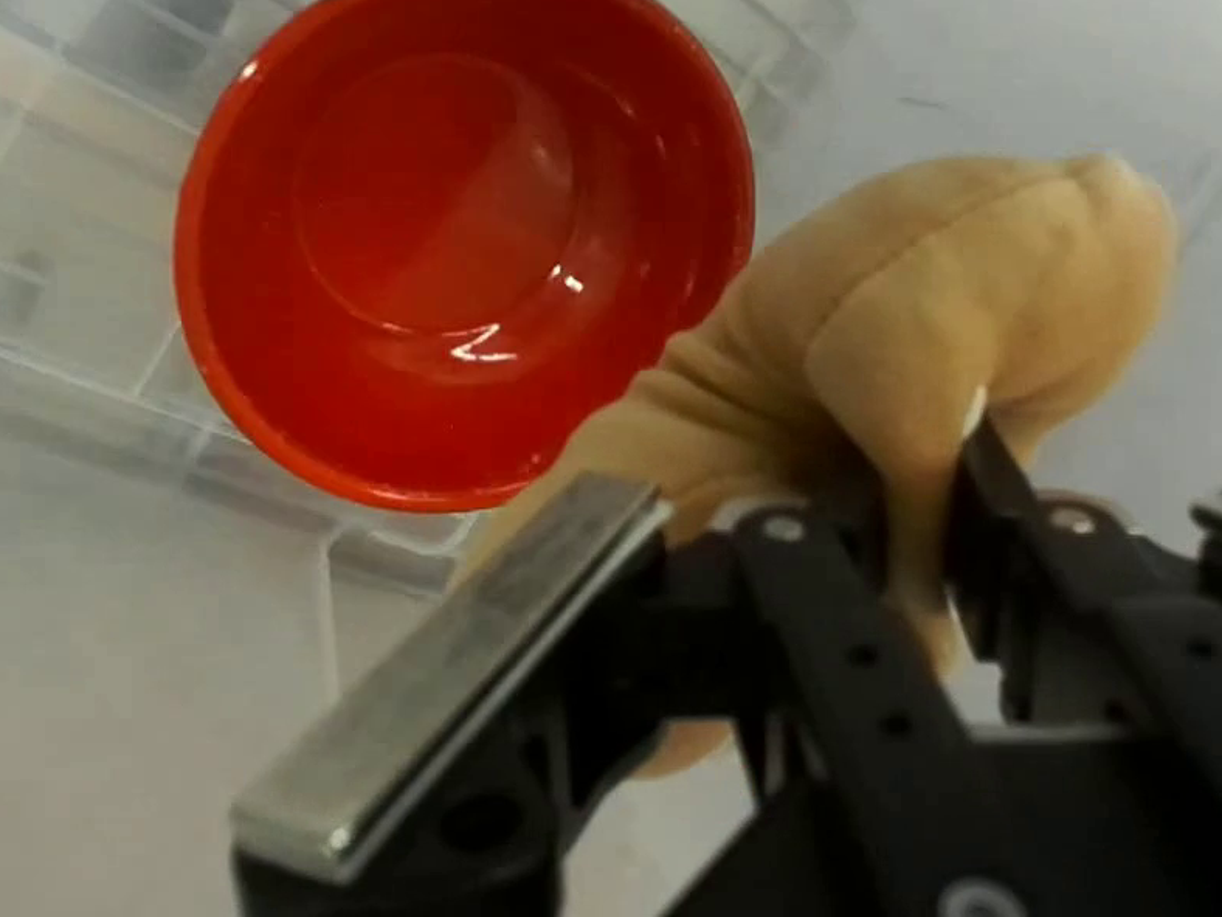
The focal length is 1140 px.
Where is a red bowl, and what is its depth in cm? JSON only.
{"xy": [470, 208], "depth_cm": 34.1}
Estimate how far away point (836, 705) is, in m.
0.090
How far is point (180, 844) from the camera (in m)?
0.250
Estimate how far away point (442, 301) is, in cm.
34.9
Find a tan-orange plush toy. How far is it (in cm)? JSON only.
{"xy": [952, 301], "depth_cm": 15.3}
